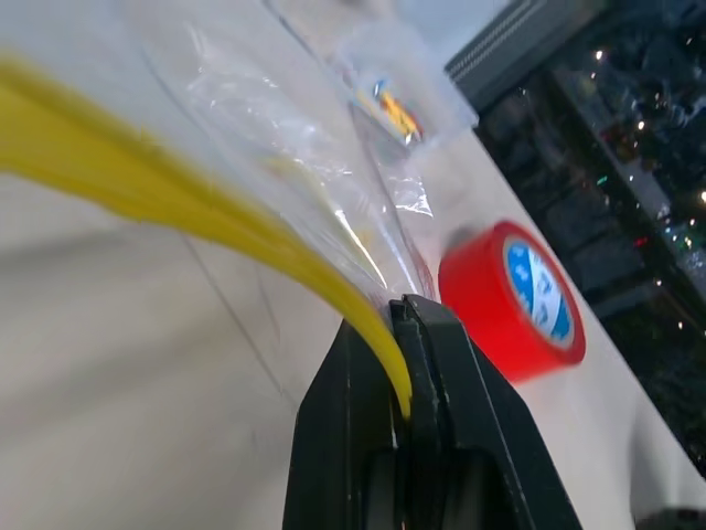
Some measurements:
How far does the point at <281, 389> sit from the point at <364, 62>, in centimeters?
28.4 cm
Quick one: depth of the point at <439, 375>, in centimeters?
6.4 cm
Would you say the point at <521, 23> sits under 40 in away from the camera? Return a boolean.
true
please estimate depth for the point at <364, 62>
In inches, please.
13.9 in
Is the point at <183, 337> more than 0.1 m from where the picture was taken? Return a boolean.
true
